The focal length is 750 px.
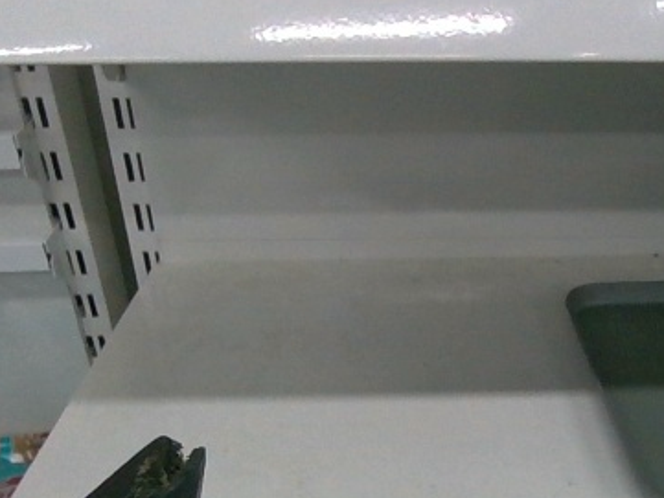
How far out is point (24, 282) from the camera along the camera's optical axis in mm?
718

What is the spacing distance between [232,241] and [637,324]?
0.36m

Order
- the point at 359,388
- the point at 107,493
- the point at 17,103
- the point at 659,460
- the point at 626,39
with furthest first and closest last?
the point at 17,103 → the point at 359,388 → the point at 659,460 → the point at 626,39 → the point at 107,493

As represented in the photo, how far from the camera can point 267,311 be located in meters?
0.62

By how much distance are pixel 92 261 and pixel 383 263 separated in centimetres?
26.9

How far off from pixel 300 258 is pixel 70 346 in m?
0.25

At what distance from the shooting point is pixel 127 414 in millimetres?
514

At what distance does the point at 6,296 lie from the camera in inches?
28.50

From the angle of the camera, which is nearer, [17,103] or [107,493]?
[107,493]

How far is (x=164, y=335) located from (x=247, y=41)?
378 millimetres

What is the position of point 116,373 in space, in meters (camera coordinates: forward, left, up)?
(0.557, 0.155, -0.092)

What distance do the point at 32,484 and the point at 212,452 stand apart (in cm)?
10.5

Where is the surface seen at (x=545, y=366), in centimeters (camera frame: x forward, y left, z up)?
(52.4, -15.6, -8.6)

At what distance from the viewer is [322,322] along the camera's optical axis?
601 millimetres

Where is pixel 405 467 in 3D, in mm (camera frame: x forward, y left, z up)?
(442, -45, -133)

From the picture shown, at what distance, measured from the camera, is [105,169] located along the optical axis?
2.278 ft

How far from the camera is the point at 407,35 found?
0.832ft

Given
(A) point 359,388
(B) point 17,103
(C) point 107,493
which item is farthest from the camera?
(B) point 17,103

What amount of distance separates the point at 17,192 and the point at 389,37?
51.1 cm

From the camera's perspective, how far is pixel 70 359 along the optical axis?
75.7 centimetres

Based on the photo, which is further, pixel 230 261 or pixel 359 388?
pixel 230 261

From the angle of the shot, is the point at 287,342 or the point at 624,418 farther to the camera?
the point at 287,342

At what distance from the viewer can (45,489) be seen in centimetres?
45.3
